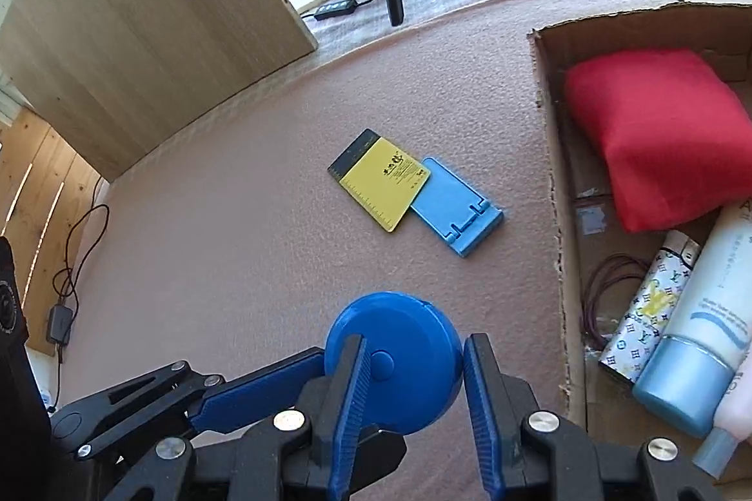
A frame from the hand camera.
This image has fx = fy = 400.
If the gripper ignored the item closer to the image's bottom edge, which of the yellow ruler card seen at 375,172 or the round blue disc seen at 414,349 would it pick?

The yellow ruler card

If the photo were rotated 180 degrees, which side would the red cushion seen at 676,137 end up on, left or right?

Left

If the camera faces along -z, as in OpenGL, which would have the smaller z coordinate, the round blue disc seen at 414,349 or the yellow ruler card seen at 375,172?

The yellow ruler card

